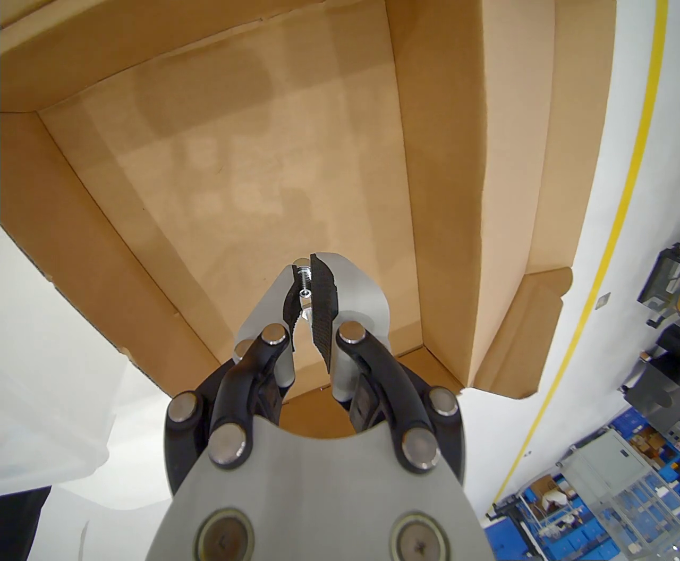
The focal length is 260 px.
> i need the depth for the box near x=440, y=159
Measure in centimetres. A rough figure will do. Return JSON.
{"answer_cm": 16}
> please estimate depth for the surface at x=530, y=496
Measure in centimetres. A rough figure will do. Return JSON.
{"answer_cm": 461}
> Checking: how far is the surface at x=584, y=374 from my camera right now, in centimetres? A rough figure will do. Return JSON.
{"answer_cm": 233}
